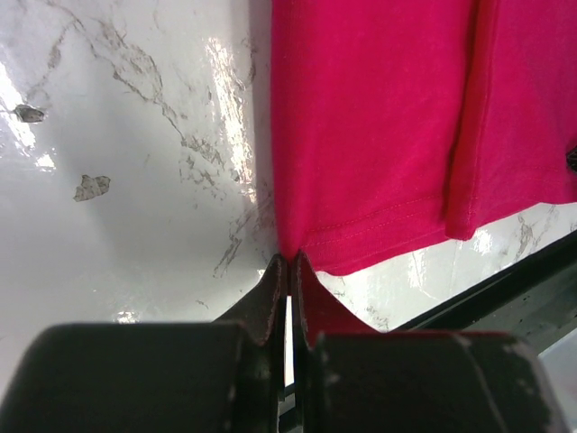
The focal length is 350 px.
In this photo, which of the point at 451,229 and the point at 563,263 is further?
the point at 563,263

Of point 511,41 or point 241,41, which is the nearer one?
point 241,41

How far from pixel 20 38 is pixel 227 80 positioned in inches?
2.06

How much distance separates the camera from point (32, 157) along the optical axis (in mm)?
96

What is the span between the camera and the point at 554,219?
256 mm

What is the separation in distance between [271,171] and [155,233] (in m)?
0.047

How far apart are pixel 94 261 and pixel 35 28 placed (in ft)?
0.222

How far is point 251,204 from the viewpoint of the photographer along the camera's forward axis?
134mm

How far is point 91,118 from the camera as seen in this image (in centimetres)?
9.8

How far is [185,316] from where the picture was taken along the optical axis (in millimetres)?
142

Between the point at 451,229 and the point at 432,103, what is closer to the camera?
the point at 432,103

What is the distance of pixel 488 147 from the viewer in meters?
0.170

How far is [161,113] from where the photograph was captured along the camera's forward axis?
0.348ft

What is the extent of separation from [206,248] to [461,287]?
18.1 centimetres

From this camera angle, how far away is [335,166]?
0.461 feet

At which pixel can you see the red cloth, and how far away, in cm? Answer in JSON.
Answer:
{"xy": [379, 117], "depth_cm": 14.0}

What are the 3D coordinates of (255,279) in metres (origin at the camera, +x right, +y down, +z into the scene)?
(-0.016, 0.026, 0.151)

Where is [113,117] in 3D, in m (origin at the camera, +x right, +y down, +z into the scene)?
(-0.052, -0.029, 0.101)
